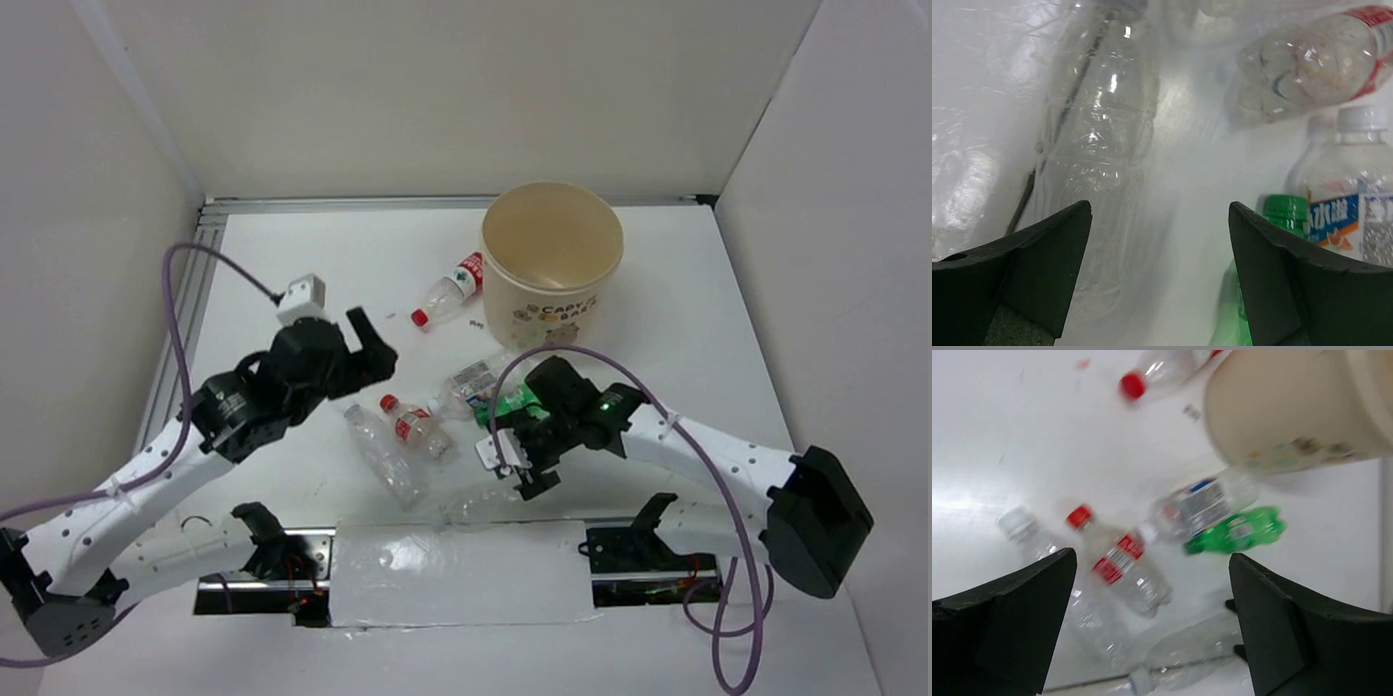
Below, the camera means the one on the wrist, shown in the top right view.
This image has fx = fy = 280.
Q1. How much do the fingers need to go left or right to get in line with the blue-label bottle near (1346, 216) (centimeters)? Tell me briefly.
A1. My estimate is 12.8 centimetres right.

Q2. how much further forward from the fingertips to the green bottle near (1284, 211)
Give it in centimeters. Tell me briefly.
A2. 3.3 centimetres along the approach axis.

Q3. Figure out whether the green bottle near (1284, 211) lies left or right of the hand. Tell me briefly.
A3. Right for the green bottle near (1284, 211).

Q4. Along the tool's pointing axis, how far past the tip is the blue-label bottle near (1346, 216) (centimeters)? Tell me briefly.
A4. The blue-label bottle near (1346, 216) is 1.9 centimetres ahead.

